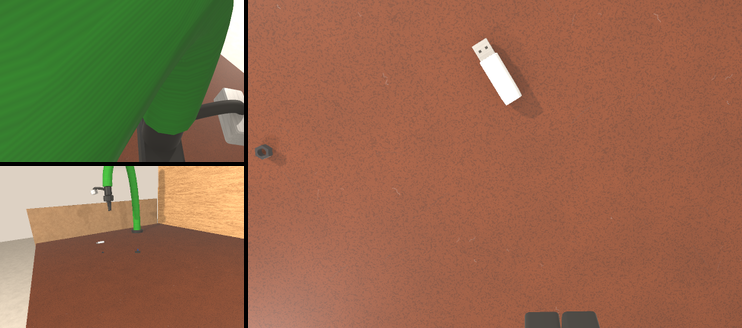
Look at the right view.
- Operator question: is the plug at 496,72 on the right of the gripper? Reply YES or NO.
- NO.
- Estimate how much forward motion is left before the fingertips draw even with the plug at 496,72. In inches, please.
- Estimated 7.1 inches.
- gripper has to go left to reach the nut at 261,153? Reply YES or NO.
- YES.
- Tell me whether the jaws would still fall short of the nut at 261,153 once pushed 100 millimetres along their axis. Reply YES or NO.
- YES.
